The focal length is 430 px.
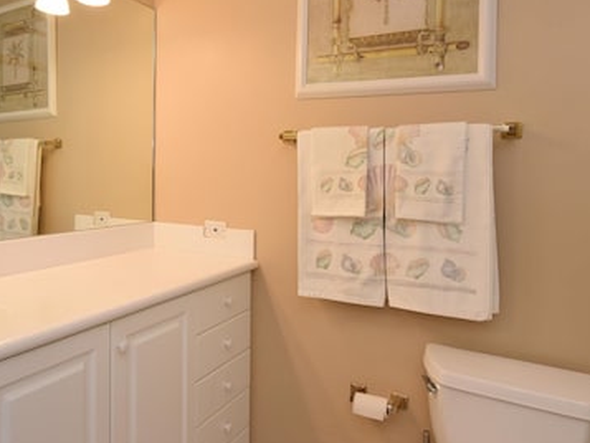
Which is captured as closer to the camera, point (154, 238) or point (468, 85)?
point (468, 85)

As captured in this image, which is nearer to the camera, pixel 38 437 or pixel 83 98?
pixel 38 437

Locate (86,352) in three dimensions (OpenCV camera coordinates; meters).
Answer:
(-0.51, 0.32, 1.07)

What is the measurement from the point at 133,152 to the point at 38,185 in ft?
1.42

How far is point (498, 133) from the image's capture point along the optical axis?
1.34 m

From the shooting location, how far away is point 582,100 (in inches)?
50.2

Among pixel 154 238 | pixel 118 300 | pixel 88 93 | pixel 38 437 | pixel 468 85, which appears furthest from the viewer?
pixel 154 238

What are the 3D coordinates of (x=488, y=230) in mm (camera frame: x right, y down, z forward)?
(555, 16, 1328)

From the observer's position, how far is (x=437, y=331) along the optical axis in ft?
4.93

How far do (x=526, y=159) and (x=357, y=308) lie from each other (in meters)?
0.73

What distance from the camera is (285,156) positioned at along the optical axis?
1.65 meters

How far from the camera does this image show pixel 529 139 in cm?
134

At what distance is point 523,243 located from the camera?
1382mm

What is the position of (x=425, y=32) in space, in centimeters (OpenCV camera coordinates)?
(42, -62, 139)

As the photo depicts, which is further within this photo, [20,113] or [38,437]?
[20,113]

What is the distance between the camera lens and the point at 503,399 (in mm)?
1234

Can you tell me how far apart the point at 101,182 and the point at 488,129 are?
1.42 metres

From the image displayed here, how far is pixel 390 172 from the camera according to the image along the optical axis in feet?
4.66

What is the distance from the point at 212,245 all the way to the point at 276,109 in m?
0.62

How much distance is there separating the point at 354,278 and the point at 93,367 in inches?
32.7

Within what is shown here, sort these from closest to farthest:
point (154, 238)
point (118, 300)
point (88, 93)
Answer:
1. point (118, 300)
2. point (88, 93)
3. point (154, 238)

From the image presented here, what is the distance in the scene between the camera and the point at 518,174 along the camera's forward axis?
1360mm

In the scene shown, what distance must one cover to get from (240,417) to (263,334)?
32cm
